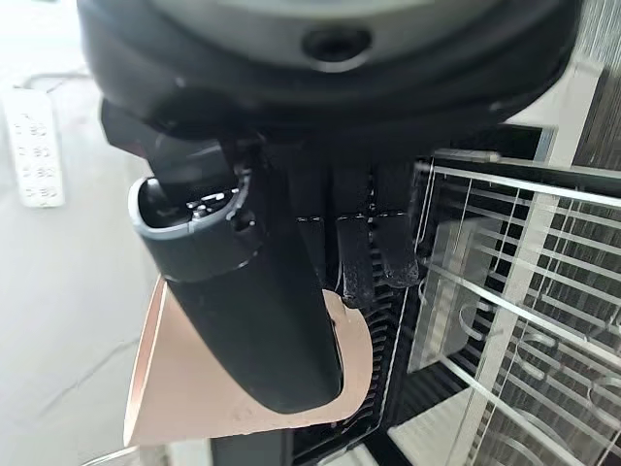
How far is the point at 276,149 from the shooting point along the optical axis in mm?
61

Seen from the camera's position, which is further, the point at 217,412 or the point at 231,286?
the point at 217,412

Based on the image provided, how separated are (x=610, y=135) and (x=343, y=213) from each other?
2.209ft

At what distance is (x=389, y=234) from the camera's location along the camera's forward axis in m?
0.136

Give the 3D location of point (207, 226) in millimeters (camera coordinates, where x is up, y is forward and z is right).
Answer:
(3, 55, -19)

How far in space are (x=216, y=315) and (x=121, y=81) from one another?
0.152 ft

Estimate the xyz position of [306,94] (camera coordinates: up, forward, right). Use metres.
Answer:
(0.024, 0.046, -0.001)

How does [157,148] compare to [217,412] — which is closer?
[157,148]

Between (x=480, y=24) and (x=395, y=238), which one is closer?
(x=480, y=24)

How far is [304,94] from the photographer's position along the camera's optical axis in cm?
4.6

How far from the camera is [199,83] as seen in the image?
0.043 metres

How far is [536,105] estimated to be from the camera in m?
0.443

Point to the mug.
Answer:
(195, 389)

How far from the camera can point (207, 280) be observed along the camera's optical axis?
60 millimetres

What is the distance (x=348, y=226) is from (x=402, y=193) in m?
0.028

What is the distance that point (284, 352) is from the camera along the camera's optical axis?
7.3 centimetres

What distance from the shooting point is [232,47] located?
0.137 ft
